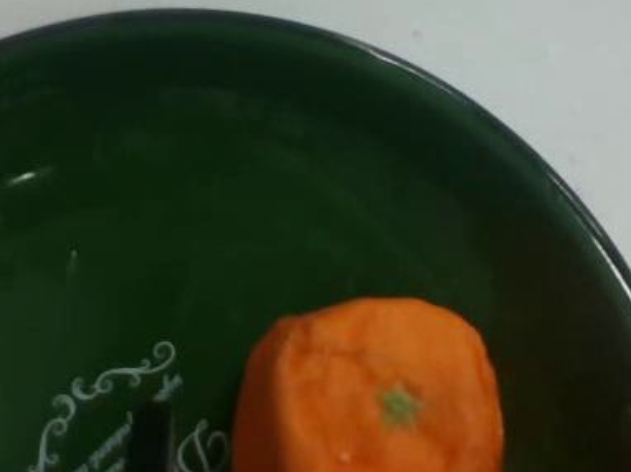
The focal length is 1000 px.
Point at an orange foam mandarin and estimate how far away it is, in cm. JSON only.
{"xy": [370, 438], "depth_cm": 19.3}
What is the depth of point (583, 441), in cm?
22.8
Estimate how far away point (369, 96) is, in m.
0.247
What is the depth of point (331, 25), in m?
0.281
